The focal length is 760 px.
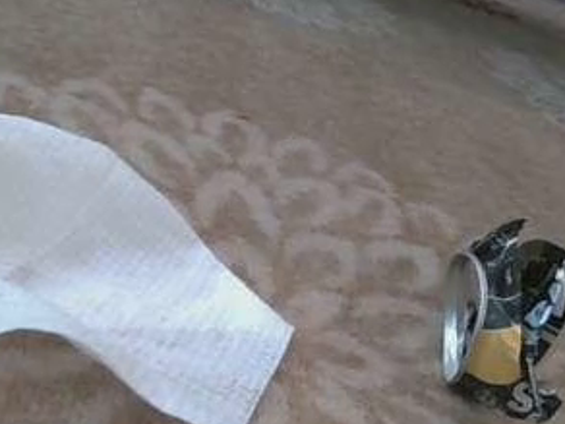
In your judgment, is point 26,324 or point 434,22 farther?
point 434,22

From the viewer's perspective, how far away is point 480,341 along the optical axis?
27.8cm

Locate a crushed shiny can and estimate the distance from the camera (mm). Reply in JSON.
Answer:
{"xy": [505, 316], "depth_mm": 279}

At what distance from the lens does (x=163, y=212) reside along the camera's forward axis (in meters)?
0.30

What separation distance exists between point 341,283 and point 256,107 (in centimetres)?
18.9

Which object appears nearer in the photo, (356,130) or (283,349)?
(283,349)

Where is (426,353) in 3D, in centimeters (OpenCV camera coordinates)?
(6.0, 5.9, 32.0)

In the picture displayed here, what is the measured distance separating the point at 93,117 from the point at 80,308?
0.17 m

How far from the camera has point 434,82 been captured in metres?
0.73

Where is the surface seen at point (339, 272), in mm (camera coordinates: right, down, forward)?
(26, 28, 352)

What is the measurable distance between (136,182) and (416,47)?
0.60m

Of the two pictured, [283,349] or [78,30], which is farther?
[78,30]

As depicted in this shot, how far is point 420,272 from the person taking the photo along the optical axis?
38.4 centimetres

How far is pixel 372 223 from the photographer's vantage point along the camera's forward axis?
16.20 inches

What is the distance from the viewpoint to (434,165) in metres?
0.53

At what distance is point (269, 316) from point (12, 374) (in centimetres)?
10.3

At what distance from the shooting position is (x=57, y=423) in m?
0.21

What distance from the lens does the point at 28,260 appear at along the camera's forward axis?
0.26m
